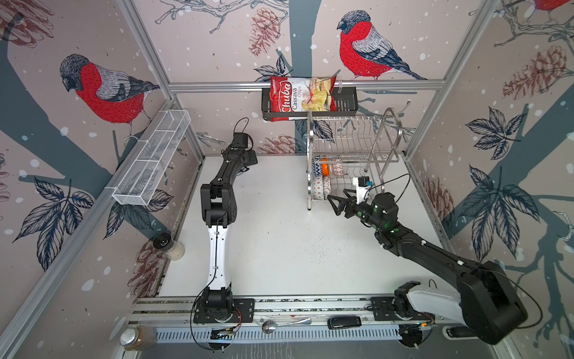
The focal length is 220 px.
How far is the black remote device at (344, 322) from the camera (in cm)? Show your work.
True size ~ 11.3 cm
Edges: (327, 323), (361, 320)
Size in pixels = sqrt((361 - 327)**2 + (323 - 320)**2) = 34 px
Distance = focal length * true size / size in pixels = 220 * 11.3 / 34 = 73.1 cm
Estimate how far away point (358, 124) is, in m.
1.144
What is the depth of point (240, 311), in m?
0.737
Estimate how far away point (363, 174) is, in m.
1.111
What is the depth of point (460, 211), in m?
0.889
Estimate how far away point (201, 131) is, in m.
1.173
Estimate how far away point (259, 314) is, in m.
0.742
